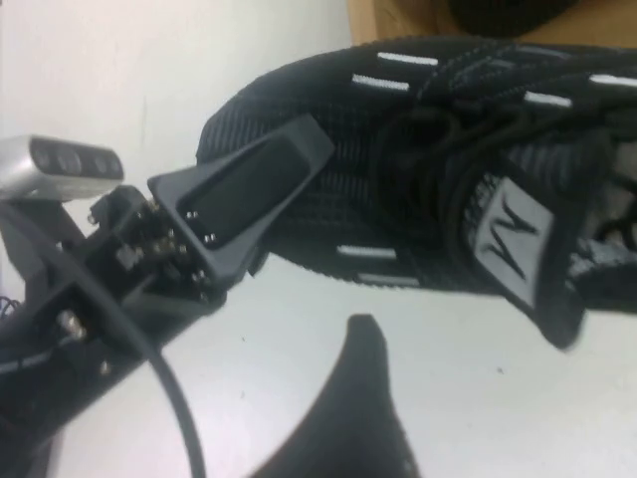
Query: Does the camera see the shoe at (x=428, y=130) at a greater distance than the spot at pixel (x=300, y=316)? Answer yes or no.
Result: no
